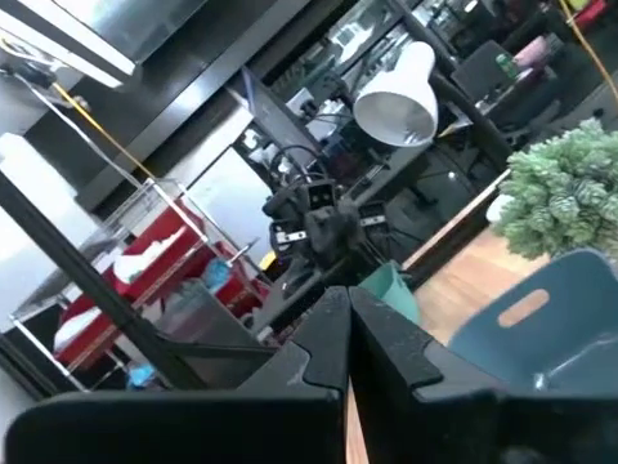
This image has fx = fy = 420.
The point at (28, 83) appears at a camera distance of 3.01 m.
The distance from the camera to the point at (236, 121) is 3.49 m.
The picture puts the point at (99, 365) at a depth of 2.73 m.
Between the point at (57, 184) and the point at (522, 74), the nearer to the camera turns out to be the point at (522, 74).
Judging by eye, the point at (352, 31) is 3.51 m from the camera.
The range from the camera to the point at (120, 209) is 3.25 m.
